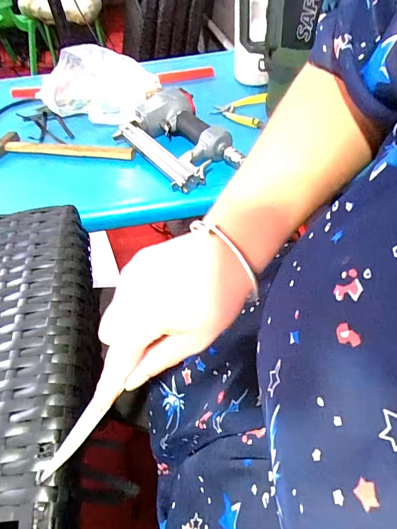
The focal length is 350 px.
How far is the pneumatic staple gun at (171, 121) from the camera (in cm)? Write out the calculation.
Edge pixels: (157, 92), (238, 169)
Physical size ≈ 19.8 cm
Apparent size = √((238 − 157)² + (169 − 92)²) = 112 px
Distance from the camera = focal length × physical size ÷ apparent size = 350 × 19.8 ÷ 112 = 61.9 cm
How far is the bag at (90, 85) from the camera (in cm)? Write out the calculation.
Edge pixels: (61, 49), (160, 88)
Physical size ≈ 22.2 cm
Apparent size = √((160 − 61)² + (88 − 49)²) = 106 px
Distance from the camera = focal length × physical size ÷ apparent size = 350 × 22.2 ÷ 106 = 73.3 cm
